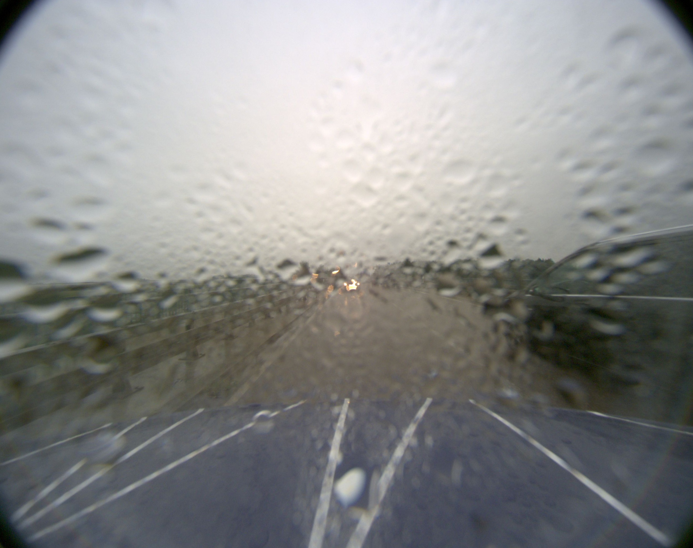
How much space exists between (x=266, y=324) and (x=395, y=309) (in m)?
5.39

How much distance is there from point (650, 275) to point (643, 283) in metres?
0.10

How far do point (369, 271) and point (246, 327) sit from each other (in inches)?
2352

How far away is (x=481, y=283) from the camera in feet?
42.7

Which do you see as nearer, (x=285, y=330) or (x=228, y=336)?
(x=228, y=336)

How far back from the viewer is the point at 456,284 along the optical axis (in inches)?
715

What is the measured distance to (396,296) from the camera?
16.3 m

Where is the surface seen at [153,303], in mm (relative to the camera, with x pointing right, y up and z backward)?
(-5391, -748, -6761)

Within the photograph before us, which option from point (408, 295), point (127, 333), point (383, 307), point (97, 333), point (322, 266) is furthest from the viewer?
point (322, 266)

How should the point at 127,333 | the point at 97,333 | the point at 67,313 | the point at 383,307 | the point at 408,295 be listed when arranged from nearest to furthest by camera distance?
the point at 67,313, the point at 97,333, the point at 127,333, the point at 383,307, the point at 408,295

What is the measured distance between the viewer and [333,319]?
919cm

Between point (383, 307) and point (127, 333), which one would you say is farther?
point (383, 307)

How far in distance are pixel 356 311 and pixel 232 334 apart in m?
5.98

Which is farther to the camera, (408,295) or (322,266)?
(322,266)

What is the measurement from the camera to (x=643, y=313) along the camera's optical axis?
8.37 feet

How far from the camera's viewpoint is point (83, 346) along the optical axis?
496cm

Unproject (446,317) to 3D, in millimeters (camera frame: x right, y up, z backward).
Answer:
(3413, -1412, -8446)

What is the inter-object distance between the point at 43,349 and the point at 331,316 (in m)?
7.14

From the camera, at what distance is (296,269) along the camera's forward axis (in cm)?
5887

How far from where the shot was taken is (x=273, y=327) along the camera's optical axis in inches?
297

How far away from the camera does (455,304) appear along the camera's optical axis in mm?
11645

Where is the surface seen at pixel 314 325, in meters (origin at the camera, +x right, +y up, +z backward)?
(-1.12, -1.62, -8.09)

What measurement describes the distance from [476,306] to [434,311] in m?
2.26
